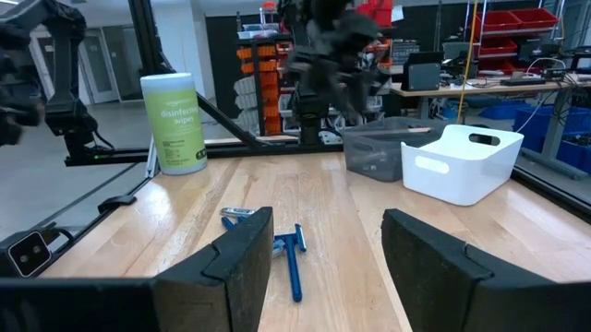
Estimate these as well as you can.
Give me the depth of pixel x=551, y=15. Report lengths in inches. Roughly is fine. 138 in
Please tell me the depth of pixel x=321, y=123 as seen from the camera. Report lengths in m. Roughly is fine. 0.76 m
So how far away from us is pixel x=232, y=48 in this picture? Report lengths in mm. 4018 mm
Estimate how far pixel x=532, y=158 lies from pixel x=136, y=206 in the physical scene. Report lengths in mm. 3417 mm
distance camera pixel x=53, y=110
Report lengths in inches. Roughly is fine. 26 in
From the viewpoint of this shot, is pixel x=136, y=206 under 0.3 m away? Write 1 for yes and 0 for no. 0
